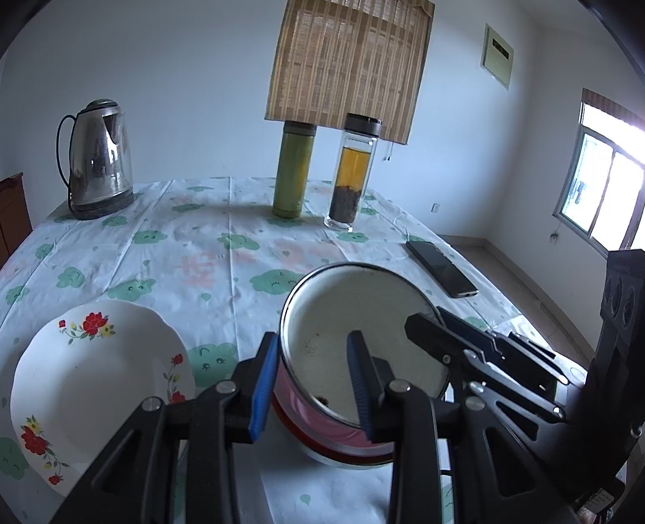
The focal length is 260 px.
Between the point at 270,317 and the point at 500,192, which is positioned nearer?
the point at 270,317

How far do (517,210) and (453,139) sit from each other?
135.7 cm

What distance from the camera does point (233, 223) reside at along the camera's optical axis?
0.417m

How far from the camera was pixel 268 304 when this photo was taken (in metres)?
0.274

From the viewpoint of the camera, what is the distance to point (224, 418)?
0.061 metres

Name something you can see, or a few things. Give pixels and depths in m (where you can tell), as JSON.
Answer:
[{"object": "bamboo blind", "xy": [349, 52]}, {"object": "table", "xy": [221, 239], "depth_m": 0.364}]

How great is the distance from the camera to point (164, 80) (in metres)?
1.063

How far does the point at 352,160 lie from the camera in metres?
0.414

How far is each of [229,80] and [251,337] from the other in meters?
1.673

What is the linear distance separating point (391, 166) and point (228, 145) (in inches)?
51.53

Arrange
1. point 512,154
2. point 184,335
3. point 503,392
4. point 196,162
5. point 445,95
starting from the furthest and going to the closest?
point 512,154 → point 445,95 → point 196,162 → point 184,335 → point 503,392

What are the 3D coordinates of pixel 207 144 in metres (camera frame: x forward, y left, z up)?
(1.436, 0.750, 0.790)

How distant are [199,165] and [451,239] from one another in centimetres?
264.6

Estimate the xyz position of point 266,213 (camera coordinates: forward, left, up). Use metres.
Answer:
(0.477, 0.107, 0.094)

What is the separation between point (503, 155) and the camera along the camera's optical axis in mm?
2243

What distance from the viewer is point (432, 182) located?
2192mm

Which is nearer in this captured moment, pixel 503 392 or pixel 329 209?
pixel 503 392

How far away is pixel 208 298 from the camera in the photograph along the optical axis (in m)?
0.259
